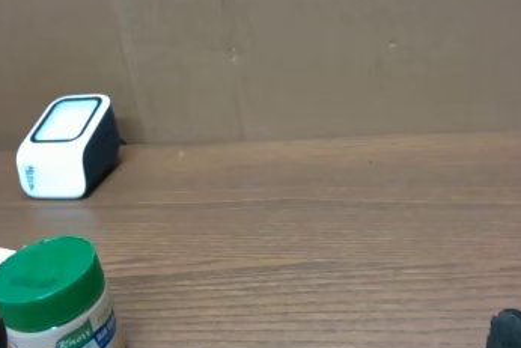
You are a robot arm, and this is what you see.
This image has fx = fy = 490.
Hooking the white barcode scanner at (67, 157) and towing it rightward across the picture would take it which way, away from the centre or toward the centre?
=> toward the centre
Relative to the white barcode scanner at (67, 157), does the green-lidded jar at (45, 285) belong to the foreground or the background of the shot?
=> the foreground
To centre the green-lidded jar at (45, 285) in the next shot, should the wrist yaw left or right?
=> left
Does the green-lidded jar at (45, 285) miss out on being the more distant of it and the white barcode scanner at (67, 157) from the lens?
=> yes
